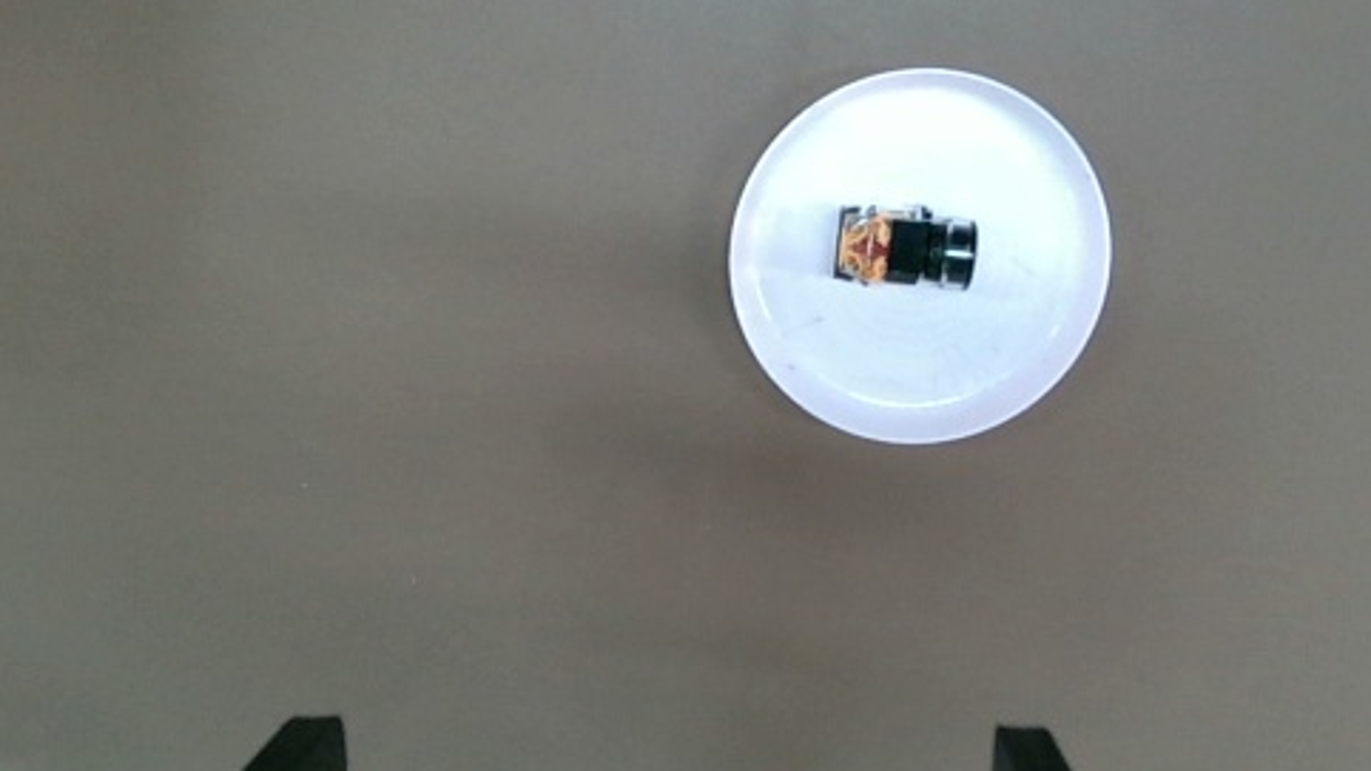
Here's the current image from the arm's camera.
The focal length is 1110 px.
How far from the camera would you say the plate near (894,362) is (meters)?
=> around 0.57 metres
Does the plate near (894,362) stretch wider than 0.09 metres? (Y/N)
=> Y
